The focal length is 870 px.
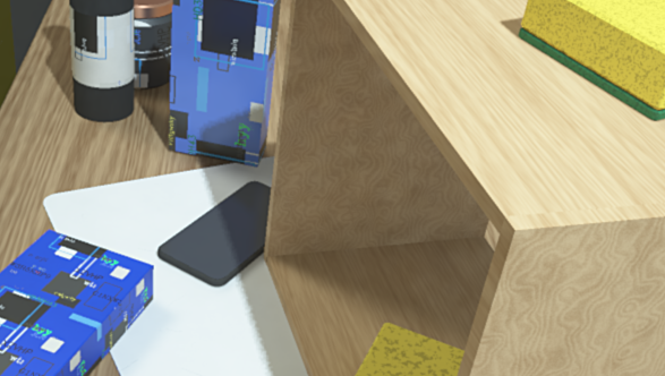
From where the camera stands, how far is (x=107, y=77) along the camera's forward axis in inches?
34.23

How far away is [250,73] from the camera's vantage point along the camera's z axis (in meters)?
0.81

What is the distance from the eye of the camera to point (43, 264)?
651 millimetres

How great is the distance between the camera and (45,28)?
1051 millimetres

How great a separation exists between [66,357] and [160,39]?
0.44 m

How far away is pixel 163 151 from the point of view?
0.87m

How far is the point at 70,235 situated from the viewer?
0.74 m

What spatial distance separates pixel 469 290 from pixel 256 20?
0.983 ft

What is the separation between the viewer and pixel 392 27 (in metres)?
0.49

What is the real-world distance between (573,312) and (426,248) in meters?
0.39

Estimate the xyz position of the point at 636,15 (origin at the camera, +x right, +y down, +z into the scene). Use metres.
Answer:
(0.160, -0.091, 0.457)

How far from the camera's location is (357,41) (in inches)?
25.22

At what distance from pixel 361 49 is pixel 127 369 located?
28.6cm

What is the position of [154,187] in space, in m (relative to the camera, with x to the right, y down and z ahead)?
(-0.163, 0.000, 0.811)

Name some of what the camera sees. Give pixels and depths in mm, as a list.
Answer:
- sponge [634,41]: 436 mm
- phone [222,237]: 750 mm
- box [18,349]: 580 mm
